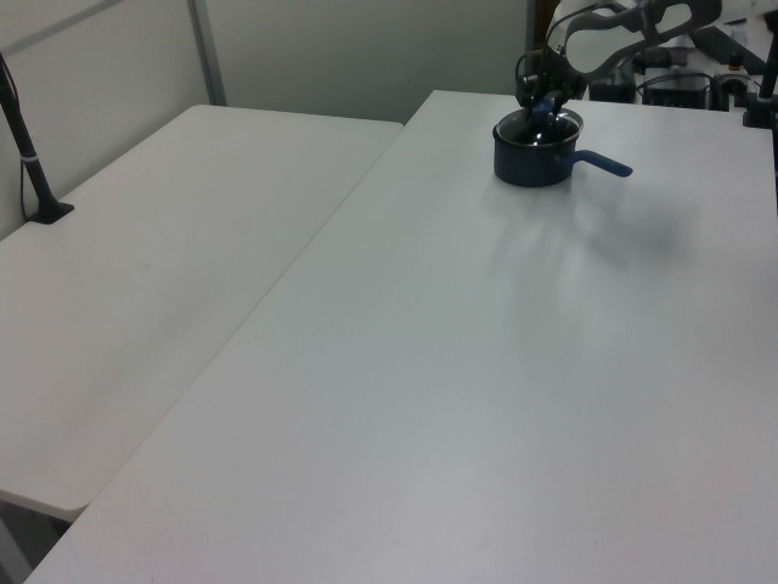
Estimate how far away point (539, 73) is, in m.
1.36
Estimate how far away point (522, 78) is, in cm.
137.0
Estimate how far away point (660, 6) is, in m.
1.03
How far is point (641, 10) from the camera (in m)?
1.05
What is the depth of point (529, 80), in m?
1.36
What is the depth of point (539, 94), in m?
1.39
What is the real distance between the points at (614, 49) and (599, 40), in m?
0.03
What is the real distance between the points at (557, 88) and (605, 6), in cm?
24.6
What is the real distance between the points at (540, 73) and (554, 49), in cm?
7.3
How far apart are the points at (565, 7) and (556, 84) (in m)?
0.18
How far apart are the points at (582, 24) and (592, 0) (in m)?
0.09
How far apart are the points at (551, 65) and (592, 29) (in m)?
0.21
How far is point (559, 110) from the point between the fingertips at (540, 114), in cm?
3.8
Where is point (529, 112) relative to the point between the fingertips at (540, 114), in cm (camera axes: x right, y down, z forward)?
-2.8, 0.3, -3.4
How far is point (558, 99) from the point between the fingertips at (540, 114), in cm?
4.6
